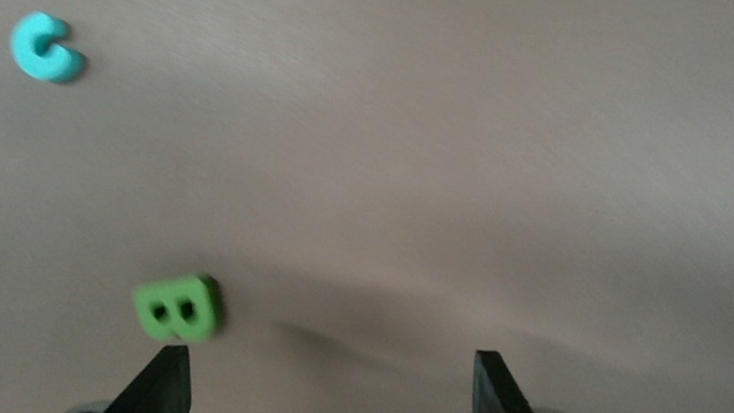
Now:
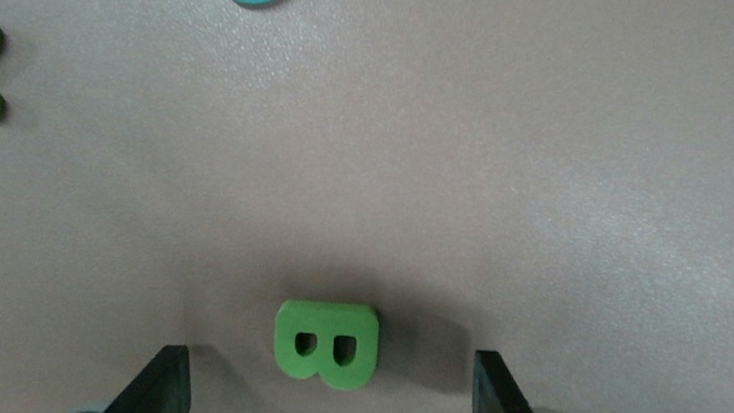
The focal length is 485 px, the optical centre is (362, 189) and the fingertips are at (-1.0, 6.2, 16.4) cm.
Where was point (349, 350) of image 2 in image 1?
[191, 308]
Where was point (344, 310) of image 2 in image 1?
[178, 281]
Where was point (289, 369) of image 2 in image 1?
[152, 332]
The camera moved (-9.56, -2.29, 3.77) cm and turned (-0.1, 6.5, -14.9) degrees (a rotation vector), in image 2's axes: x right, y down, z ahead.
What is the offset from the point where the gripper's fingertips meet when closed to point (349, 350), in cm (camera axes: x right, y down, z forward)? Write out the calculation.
Match in image 1: (191, 308)
Lens distortion: small
With the camera's turn undone = (191, 308) rotated by (0.1, -6.5, 14.9) degrees = (100, 255)
Shift in x = 100 − 349 = -249 px
Pixels from centre = 100 − 362 = -262 px
Depth = (focal length × move right − pixels from centre × move ahead) / shift = (485 × (-9.56) − (-262) × 3.77) / (-249) = (-4636.6 − (-987.74)) / (-249) = -3648.86 / (-249) = 14.7 cm
Right of the camera = (x − centre x) × depth / focal length = (349 − 362) × 14.7 / 485 = -0.4 cm
Down from the camera = (y − centre y) × depth / focal length = (350 − 189) × 14.7 / 485 = 4.9 cm
From the fingertips = (right, down, depth) − fingertips = (-0.4, 4.9, 14.7) − (-1.0, 6.2, 16.4) = (0.6, -1.3, -1.7) cm
Between the fingers? maybe
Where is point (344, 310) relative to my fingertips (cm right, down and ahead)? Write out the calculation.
Match in image 1: (178, 281)
Lens distortion: small
With the camera's turn undone = (178, 281) rotated by (0.1, -6.5, 14.9) degrees = (94, 225)
Shift in x = 94 − 344 = -250 px
Pixels from centre = 94 − 362 = -268 px
Depth = (focal length × move right − pixels from centre × move ahead) / shift = (485 × (-9.56) − (-268) × 3.77) / (-250) = (-4636.6 − (-1010.36)) / (-250) = -3626.24 / (-250) = 14.5 cm
Right of the camera = (x − centre x) × depth / focal length = (344 − 362) × 14.5 / 485 = -0.5 cm
Down from the camera = (y − centre y) × depth / focal length = (310 − 189) × 14.5 / 485 = 3.6 cm
From the fingertips = (right, down, depth) − fingertips = (-0.5, 3.6, 14.5) − (-1.0, 6.2, 16.4) = (0.5, -2.6, -1.9) cm
Between the fingers? no
